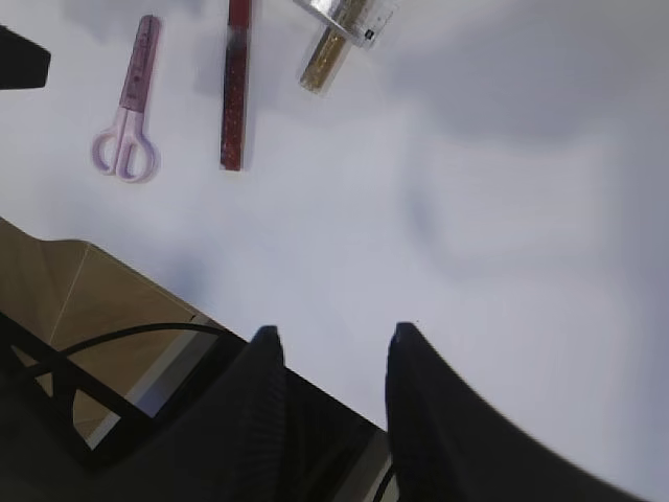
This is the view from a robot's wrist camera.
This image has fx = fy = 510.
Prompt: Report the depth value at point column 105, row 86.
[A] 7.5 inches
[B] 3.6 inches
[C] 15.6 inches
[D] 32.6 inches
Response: C

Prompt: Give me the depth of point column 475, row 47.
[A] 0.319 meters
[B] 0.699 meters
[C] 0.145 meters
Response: A

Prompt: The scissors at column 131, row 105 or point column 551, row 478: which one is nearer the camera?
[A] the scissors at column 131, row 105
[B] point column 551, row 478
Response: B

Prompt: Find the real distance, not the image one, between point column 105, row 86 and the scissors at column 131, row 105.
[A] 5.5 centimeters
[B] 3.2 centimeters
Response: B

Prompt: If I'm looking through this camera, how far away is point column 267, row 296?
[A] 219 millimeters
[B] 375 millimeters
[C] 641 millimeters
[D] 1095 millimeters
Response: B

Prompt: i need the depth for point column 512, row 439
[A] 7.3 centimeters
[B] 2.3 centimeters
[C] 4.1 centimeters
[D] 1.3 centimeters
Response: A

